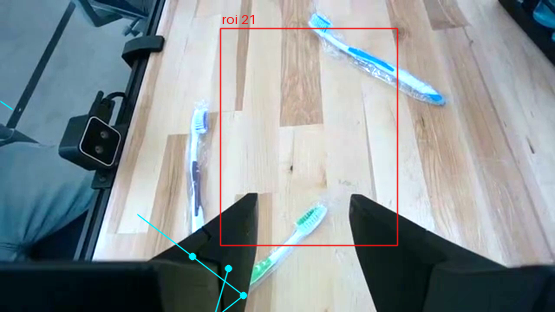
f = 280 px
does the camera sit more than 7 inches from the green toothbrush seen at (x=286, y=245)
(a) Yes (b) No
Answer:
a
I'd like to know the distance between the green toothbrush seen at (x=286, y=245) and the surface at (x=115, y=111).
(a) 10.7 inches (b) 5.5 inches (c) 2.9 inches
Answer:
a
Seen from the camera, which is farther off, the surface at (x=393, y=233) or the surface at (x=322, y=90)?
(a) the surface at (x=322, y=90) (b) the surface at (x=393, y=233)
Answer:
a
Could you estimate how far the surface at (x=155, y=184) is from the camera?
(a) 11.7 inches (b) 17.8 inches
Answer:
a
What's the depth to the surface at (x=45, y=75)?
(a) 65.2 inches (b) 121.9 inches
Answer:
a
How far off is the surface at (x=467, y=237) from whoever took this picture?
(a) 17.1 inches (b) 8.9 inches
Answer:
b
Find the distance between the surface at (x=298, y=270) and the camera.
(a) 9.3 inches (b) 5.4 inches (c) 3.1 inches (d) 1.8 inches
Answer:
a
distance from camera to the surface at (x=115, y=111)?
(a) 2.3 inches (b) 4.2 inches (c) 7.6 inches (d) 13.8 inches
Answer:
d
